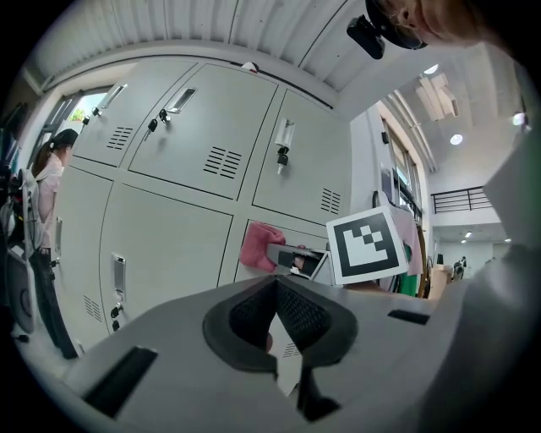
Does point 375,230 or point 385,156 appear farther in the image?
point 385,156

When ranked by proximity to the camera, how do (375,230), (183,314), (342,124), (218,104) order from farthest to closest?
(342,124) → (218,104) → (375,230) → (183,314)

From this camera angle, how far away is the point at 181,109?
21.9 cm

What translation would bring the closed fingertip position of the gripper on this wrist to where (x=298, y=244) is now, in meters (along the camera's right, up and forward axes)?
(0.054, -0.019, 0.182)

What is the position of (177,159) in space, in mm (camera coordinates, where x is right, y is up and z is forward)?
(-198, 114, 217)

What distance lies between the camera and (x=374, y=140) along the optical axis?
132.9 cm

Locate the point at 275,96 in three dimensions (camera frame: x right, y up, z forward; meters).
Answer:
(0.008, 0.358, 0.308)

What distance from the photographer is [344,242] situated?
112 mm

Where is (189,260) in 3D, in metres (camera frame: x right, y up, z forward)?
(-0.160, -0.091, 0.214)

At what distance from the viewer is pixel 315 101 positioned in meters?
0.36

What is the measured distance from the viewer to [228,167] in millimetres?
253

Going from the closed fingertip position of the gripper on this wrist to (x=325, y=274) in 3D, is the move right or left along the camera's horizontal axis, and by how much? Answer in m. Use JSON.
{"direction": "right", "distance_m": 0.044}

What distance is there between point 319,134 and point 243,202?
32.0 centimetres

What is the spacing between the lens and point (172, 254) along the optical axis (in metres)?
0.20

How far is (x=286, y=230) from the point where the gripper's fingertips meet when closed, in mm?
178

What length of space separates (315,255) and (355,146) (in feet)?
4.93

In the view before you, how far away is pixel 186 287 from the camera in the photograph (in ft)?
0.67

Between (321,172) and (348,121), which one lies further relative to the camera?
(348,121)

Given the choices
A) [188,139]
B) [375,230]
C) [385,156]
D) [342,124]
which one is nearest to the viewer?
[375,230]

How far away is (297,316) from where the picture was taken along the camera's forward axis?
0.07 metres

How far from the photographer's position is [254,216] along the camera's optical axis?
0.866 ft

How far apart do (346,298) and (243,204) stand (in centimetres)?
23.2

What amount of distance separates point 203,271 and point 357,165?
4.800 feet

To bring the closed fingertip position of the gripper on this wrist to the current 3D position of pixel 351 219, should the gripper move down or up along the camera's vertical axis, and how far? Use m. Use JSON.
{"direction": "up", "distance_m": 0.048}

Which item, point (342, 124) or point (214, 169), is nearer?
point (214, 169)

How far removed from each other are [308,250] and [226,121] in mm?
326

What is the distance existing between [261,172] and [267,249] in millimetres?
167
